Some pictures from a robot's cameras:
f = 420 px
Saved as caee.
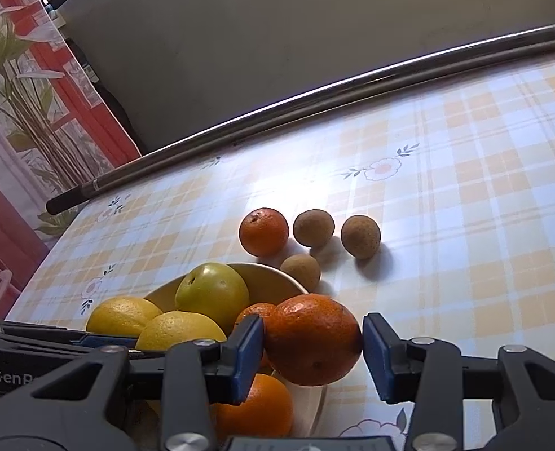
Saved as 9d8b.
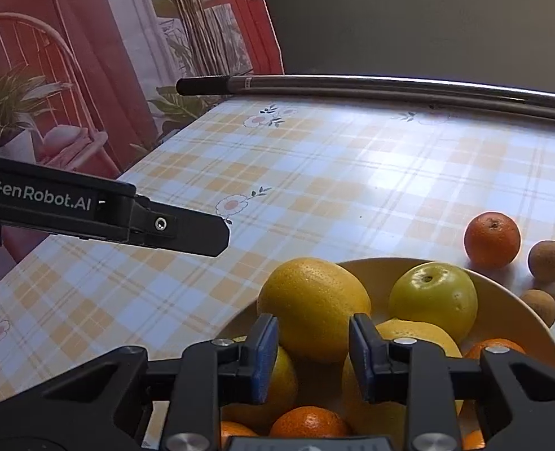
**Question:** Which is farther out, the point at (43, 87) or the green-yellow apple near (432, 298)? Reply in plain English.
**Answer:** The point at (43, 87), I'd say.

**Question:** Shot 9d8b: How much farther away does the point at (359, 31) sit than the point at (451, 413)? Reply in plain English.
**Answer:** That's about 1.387 meters.

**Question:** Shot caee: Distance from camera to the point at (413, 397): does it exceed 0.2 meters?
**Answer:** no

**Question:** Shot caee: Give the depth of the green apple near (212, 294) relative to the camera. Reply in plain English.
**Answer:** It's 0.249 meters away.

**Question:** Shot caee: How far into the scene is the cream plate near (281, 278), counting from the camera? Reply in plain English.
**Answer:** The depth is 0.248 meters.

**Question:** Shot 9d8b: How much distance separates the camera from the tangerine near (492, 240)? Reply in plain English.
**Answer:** Around 0.234 meters.

